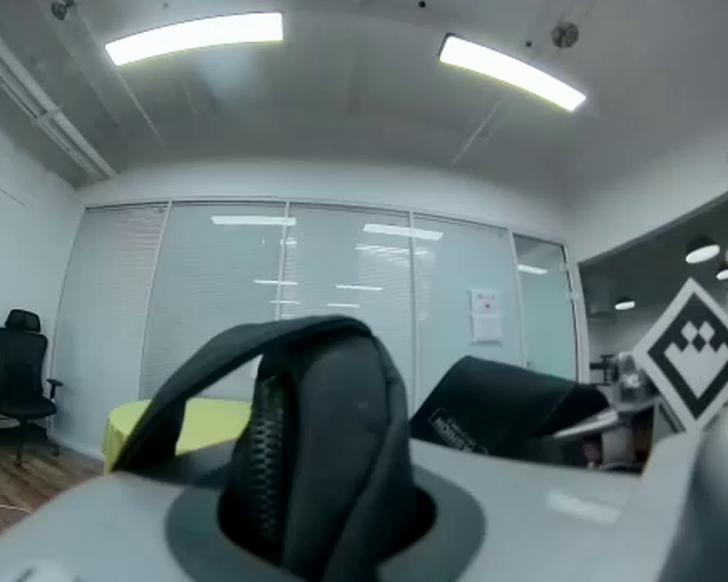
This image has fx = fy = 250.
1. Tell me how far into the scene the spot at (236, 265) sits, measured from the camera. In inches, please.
73.7 inches or so.
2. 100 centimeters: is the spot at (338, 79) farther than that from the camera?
yes
